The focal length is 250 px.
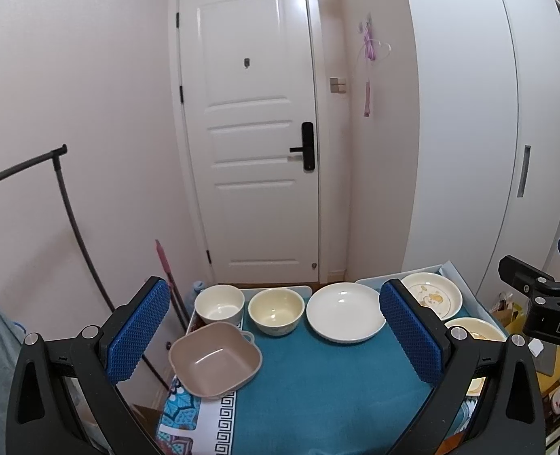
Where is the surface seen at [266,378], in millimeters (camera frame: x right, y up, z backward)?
(-23, -267, -381)

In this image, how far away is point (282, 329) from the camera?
1.497ft

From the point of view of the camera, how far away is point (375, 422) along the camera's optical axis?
276 millimetres

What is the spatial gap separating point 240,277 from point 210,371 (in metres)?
1.211

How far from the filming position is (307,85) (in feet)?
3.592

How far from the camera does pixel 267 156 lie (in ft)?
4.147

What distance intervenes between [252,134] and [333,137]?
41.4 centimetres

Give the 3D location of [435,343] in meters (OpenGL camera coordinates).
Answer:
(0.052, -0.039, -0.065)

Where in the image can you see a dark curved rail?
[13,171]

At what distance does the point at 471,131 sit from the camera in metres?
0.451

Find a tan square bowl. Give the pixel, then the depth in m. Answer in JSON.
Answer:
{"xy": [215, 360], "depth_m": 0.415}

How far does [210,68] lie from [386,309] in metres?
1.351

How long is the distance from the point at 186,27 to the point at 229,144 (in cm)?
74.1

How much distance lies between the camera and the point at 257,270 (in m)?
1.565

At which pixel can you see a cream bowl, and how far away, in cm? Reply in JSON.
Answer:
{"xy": [275, 310], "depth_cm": 51.7}

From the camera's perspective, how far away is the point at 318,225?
139.4 cm

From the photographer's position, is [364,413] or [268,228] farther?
[268,228]

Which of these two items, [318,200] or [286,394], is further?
[318,200]

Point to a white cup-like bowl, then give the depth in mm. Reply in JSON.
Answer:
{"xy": [220, 309], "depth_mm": 533}

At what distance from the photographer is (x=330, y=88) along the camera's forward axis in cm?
107.7

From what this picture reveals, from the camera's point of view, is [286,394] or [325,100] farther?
[325,100]
